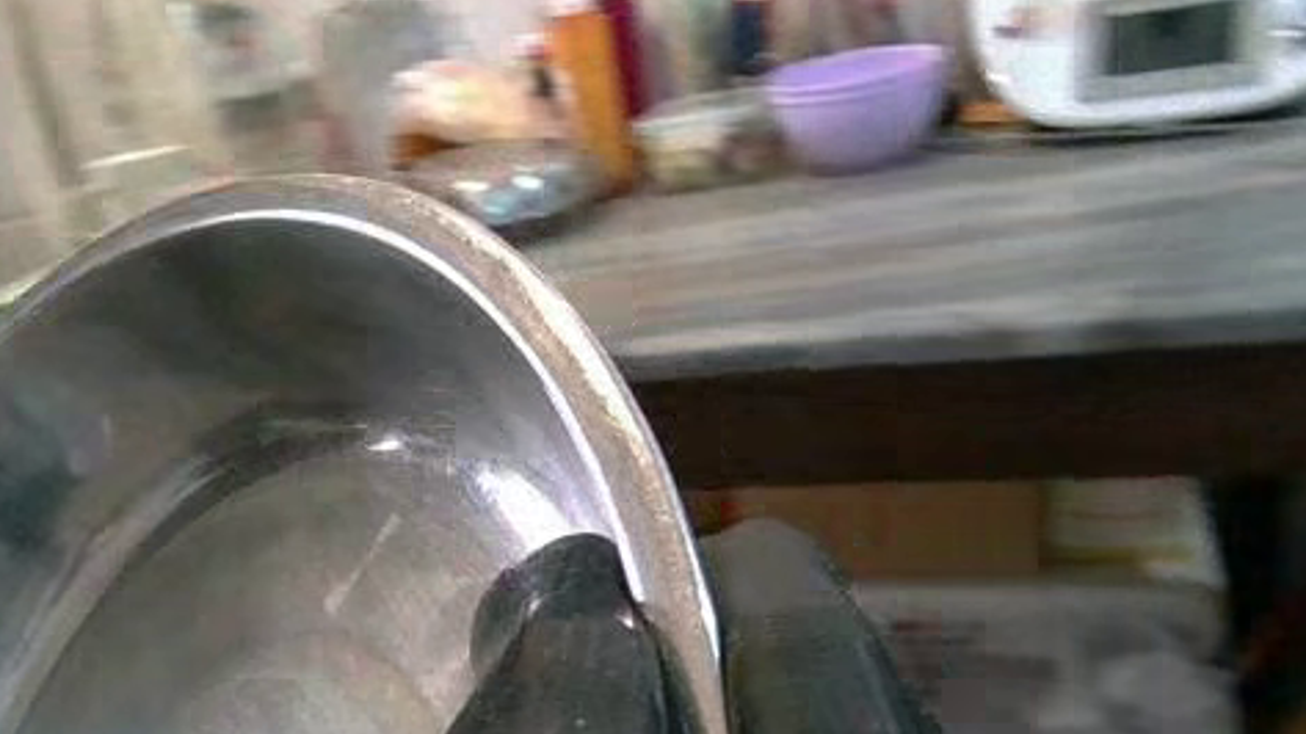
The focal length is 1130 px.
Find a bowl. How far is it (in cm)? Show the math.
Pixel: (862, 106)
Edge pixels: (783, 126), (942, 91)
Size in the image = √((942 − 783)² + (126 − 91)²) = 163 px
Physical size ≈ 12.5 cm
Depth = focal length × physical size / size in the image = 1130 × 12.5 / 163 = 86.7 cm
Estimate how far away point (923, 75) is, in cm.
86.2
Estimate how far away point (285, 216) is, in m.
0.123
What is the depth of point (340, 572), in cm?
15.4
